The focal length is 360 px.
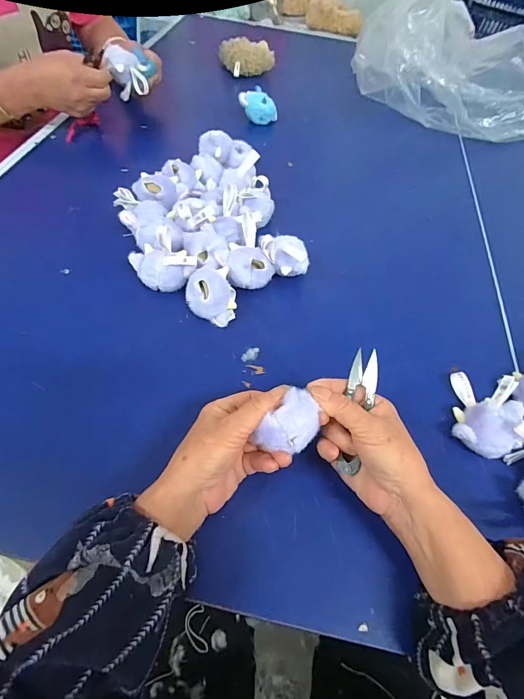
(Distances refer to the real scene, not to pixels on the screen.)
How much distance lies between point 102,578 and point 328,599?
0.568ft

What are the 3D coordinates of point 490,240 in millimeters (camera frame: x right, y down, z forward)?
(354, -169, 562)

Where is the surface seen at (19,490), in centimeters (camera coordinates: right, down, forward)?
(-21.4, 12.4, 32.0)

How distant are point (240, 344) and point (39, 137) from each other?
537 millimetres

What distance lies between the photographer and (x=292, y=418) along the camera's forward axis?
275 millimetres

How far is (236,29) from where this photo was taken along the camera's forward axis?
101.9 cm

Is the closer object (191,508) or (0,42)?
(191,508)

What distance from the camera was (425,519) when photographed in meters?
0.259

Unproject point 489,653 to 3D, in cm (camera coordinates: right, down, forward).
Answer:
(13.9, 18.7, 22.3)

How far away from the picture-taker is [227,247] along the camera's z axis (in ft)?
1.462

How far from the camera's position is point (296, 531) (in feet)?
1.025

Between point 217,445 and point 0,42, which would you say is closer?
point 217,445

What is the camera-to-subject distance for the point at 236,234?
46.7cm

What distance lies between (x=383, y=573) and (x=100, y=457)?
267 millimetres

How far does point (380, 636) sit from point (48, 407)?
35.3 cm

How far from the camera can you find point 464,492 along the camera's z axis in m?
0.345

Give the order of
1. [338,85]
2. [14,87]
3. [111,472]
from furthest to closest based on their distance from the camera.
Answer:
1. [338,85]
2. [14,87]
3. [111,472]

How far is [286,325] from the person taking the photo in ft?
1.438

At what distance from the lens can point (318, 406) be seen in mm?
293

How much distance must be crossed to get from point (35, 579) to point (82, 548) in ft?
0.153

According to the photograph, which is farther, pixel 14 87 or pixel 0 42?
pixel 0 42

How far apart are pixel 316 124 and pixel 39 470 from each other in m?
0.756

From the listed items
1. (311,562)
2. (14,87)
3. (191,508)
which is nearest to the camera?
(191,508)
